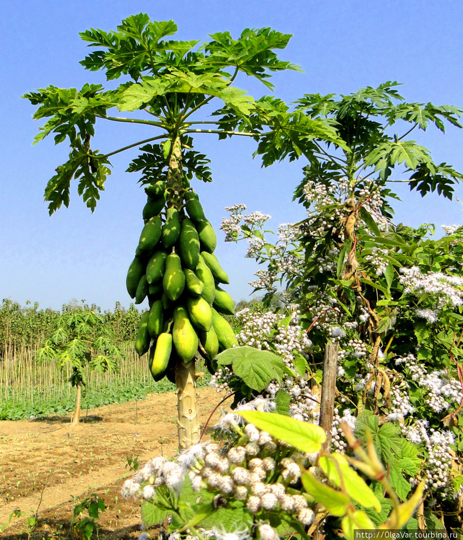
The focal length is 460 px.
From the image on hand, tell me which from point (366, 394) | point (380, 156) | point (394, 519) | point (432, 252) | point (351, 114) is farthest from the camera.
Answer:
point (351, 114)

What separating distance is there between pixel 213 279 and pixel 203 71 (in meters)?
0.98

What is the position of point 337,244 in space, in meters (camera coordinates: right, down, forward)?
(0.55, -0.13, 2.38)

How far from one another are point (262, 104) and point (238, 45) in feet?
1.03

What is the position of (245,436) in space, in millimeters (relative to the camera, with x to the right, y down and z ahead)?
(33, 392, 1083)

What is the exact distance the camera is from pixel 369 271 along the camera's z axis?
2234mm

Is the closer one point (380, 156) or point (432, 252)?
point (432, 252)

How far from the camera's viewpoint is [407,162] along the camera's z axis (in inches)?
131

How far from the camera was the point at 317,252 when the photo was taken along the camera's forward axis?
2.48 m

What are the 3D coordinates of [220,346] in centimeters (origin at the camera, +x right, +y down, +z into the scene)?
(-6, 38, 228)

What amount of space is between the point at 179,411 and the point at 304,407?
668 mm

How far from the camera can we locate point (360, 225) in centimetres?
251

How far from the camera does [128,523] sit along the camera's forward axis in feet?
16.2

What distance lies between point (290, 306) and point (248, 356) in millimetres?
717

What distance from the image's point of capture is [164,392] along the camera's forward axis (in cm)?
1742

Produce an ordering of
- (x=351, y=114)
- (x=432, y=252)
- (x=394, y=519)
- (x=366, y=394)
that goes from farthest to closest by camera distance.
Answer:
1. (x=351, y=114)
2. (x=432, y=252)
3. (x=366, y=394)
4. (x=394, y=519)

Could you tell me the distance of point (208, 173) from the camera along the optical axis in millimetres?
2766

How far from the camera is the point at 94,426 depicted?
11031mm

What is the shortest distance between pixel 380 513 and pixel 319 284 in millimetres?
1118

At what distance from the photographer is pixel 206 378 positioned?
18.6 m

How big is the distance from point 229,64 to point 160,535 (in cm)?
209

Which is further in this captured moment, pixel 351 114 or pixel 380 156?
pixel 351 114
